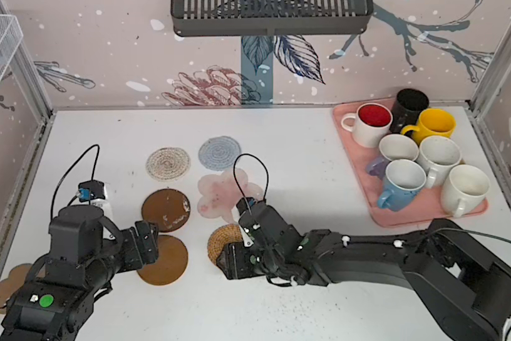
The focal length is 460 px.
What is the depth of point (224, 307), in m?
0.892
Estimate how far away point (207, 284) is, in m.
0.920
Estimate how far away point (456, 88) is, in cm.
122.0
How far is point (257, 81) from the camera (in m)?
1.224
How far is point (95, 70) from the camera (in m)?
1.191
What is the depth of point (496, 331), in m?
0.491
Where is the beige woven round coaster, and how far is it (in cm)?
(166, 162), 111.0 cm
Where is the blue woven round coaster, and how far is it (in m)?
(218, 152), 1.126 m
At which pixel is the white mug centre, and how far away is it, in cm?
(437, 153), 104.9 cm
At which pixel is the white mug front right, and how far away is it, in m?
(464, 187), 0.963 m
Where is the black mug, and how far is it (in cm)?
(407, 106), 109.7 cm
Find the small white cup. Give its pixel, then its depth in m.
(394, 146), 1.047 m
